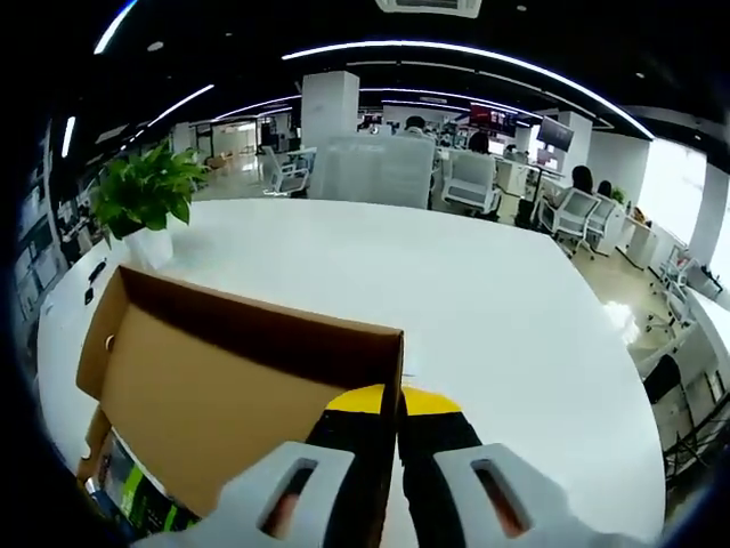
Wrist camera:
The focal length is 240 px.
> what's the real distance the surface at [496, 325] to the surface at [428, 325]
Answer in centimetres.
11.5 centimeters
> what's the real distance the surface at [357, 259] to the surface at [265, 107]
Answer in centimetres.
608.1 centimeters
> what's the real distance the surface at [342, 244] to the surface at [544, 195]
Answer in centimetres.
274.8 centimeters
